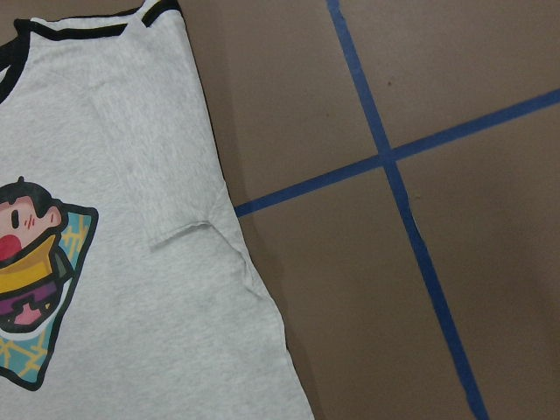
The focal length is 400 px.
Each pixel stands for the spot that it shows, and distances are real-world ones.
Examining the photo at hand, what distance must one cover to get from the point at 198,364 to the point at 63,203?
213mm

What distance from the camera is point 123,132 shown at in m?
0.40

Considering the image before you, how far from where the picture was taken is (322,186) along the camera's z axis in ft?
1.09

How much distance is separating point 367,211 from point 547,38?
0.18 metres

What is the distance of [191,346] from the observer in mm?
349

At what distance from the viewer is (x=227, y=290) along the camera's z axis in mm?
344

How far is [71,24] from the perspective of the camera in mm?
431

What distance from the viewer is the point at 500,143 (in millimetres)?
298

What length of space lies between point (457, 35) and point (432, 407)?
28.1 cm

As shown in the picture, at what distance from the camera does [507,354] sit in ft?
0.92

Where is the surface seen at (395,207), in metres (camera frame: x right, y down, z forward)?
(0.089, -0.001, 0.314)

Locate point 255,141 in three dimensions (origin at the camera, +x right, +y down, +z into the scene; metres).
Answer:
(-0.023, -0.059, 0.356)

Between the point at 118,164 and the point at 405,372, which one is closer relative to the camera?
the point at 405,372

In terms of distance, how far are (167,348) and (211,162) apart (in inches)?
6.64

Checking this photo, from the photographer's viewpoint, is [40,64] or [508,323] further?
[40,64]

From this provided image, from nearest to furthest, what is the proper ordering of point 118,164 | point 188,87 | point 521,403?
point 521,403
point 188,87
point 118,164

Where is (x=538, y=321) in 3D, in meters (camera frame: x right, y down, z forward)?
(0.177, 0.078, 0.278)

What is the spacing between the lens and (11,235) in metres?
0.42

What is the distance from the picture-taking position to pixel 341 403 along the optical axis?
0.31 metres

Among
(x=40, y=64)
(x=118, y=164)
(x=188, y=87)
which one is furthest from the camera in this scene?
(x=40, y=64)

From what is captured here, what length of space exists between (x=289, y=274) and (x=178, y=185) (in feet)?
0.43

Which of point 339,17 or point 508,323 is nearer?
point 508,323

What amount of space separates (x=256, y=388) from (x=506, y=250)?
0.716 ft
